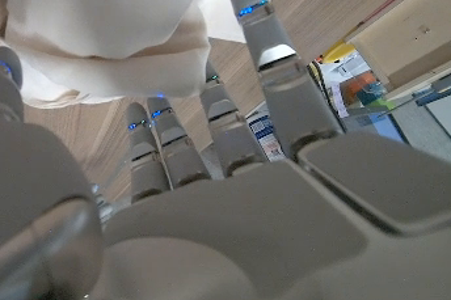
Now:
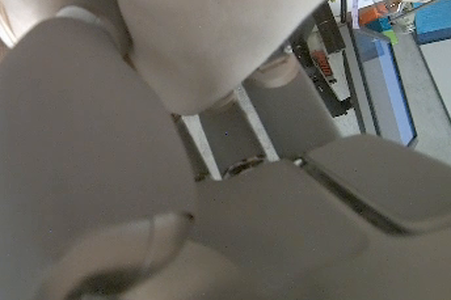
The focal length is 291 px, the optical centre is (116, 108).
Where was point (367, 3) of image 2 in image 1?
[349, 77]
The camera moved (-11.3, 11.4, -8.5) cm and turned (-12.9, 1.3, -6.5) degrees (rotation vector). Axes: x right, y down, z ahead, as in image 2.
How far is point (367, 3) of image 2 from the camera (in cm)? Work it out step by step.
In image 1: (349, 77)
Lens distortion: small, but non-square pixels can throw off triangulation
Depth by eye ≈ 94.2 cm
